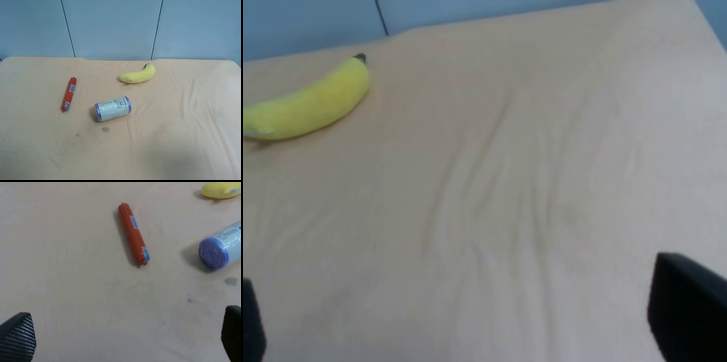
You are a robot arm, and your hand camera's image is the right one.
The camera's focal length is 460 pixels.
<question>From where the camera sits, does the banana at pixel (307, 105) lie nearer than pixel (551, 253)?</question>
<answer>No</answer>
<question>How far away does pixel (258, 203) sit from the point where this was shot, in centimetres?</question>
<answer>~49.1 centimetres</answer>
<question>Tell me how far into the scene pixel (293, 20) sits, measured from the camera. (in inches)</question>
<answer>~24.6 inches</answer>
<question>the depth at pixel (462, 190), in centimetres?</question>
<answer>~46.6 centimetres</answer>
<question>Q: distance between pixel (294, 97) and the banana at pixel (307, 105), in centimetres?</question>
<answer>~1.9 centimetres</answer>
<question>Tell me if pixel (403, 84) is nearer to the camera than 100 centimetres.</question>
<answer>Yes</answer>
